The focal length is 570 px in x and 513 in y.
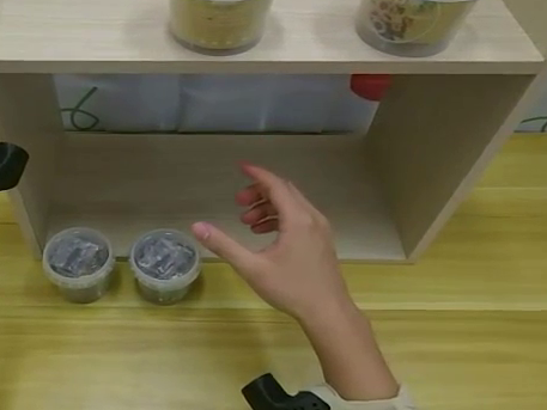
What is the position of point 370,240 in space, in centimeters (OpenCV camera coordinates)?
(10.1, 4.2, 65.2)

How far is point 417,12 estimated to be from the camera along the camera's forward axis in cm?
37.0

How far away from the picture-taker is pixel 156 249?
0.54 m

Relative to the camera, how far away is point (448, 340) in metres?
0.60

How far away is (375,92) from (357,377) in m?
0.41

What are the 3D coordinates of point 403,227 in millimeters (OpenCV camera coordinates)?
(134, 25, 648)

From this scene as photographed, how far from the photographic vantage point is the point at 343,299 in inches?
17.04

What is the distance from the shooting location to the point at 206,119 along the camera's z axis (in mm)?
721

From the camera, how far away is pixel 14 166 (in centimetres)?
37.2

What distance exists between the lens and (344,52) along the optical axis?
406 millimetres

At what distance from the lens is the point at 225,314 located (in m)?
0.58

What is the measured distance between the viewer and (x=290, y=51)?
396 millimetres

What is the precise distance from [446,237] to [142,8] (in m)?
0.43

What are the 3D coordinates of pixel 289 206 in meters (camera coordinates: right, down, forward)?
(0.011, 0.001, 0.432)

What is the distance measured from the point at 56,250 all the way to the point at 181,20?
0.933 ft
